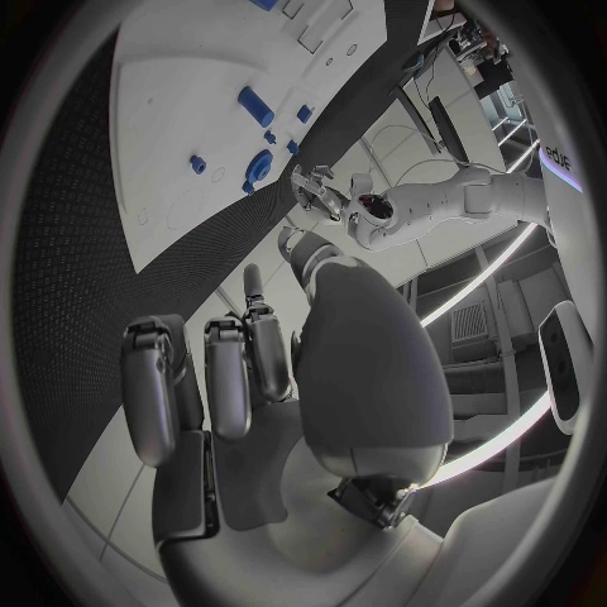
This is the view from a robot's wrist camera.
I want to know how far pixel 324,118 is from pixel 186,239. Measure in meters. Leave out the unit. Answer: 0.397
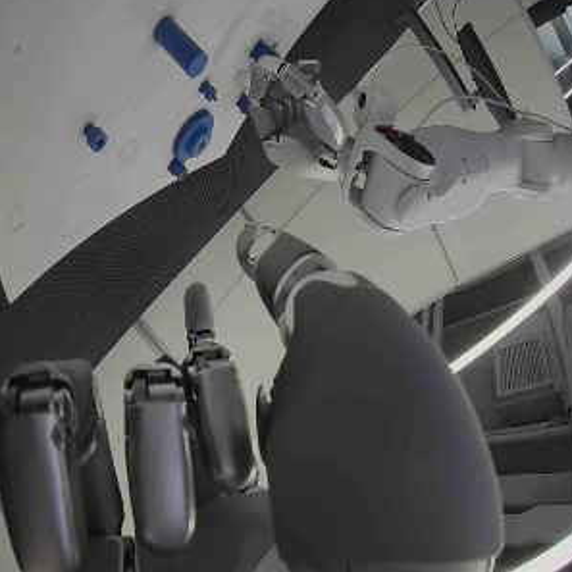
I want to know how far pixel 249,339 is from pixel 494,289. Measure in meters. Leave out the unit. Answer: 2.793
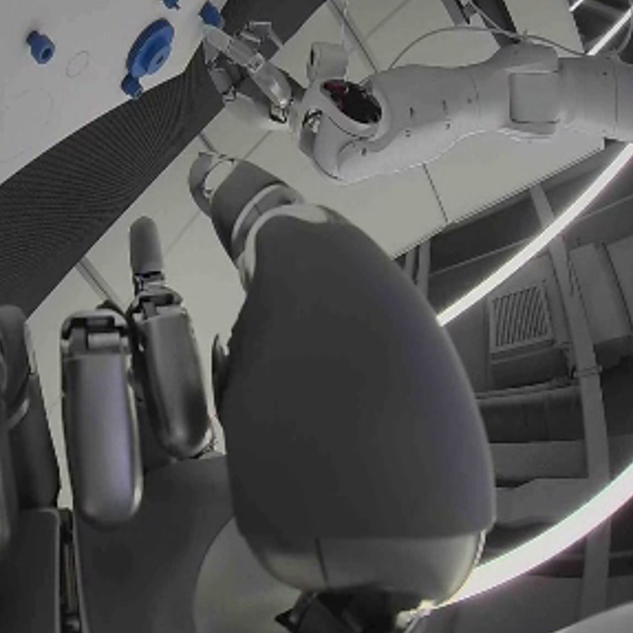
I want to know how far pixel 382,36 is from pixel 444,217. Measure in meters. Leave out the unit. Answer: 0.769
